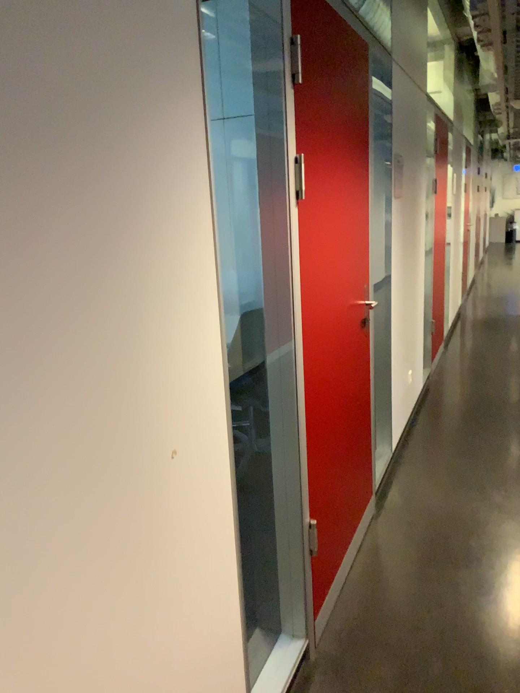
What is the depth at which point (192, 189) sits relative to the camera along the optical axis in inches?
43.6

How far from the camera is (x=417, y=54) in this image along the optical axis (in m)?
3.63

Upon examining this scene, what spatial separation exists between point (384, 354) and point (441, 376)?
1857mm

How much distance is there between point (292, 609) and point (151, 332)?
135 centimetres

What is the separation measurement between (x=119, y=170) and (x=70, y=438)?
1.35 ft

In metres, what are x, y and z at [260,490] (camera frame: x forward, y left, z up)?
(1.88, 0.00, -0.50)

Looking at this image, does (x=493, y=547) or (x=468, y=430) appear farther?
(x=468, y=430)

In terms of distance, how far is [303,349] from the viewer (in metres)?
1.78

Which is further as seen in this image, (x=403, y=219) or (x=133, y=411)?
(x=403, y=219)

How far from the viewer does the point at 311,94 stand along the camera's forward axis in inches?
68.9

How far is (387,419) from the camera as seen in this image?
10.7ft

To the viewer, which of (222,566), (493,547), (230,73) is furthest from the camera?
(493,547)

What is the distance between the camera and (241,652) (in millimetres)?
1473

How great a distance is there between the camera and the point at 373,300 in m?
3.07

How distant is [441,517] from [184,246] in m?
2.16

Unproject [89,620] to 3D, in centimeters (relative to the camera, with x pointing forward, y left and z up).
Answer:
(87, 26, -42)

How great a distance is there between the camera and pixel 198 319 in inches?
44.9

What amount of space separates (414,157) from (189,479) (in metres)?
2.88

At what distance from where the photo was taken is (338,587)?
225 cm

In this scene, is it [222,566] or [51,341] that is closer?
[51,341]

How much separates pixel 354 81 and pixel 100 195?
1.69 metres

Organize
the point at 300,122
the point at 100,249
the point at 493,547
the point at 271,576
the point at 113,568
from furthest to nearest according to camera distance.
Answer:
the point at 493,547 → the point at 271,576 → the point at 300,122 → the point at 113,568 → the point at 100,249

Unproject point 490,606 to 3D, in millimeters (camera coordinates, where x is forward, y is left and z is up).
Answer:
(2115, -852, -985)
